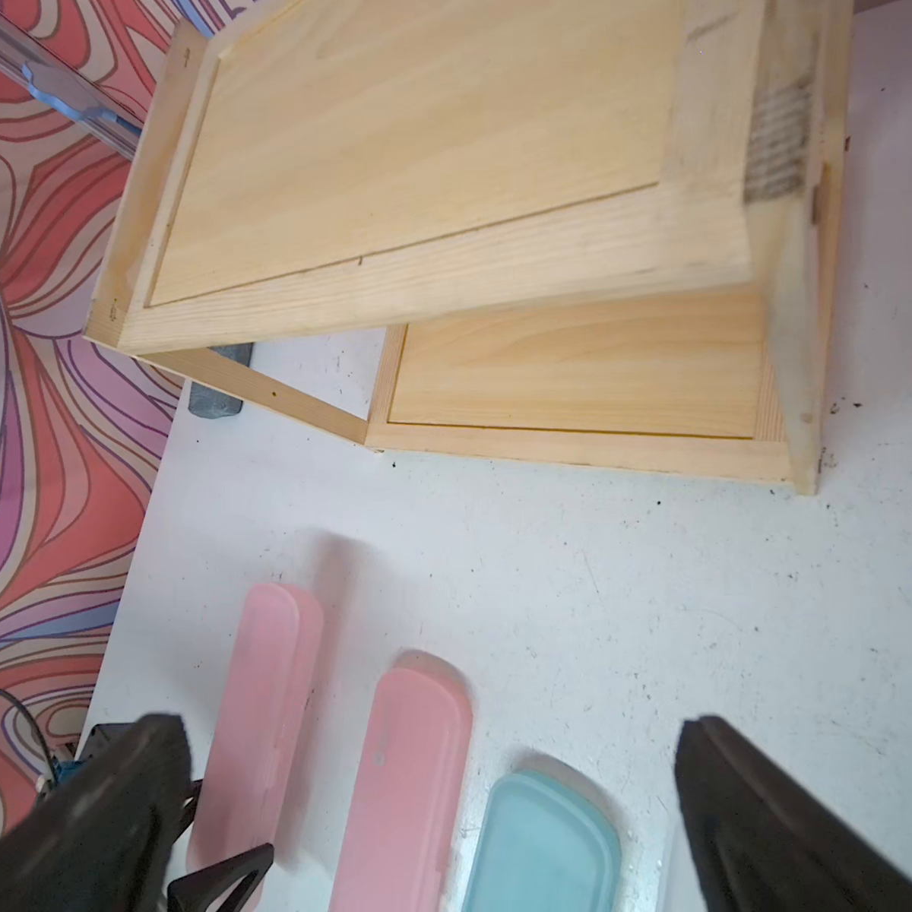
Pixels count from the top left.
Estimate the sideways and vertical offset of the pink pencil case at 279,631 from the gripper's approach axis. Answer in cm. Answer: 12.7 left, 20.3 down
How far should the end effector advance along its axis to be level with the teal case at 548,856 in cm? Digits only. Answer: 9.8
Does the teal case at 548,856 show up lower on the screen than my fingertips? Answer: yep
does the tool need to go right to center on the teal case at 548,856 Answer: yep
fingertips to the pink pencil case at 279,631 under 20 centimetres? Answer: nope
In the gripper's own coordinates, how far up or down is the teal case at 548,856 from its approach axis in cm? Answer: 22.3 down
